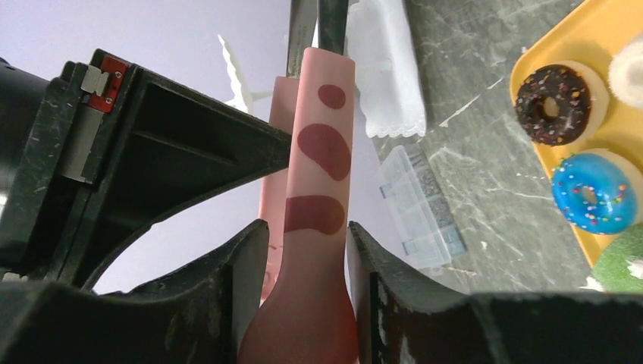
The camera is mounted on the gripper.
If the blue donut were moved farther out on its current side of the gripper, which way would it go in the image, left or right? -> right
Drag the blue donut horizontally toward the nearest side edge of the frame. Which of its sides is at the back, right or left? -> left
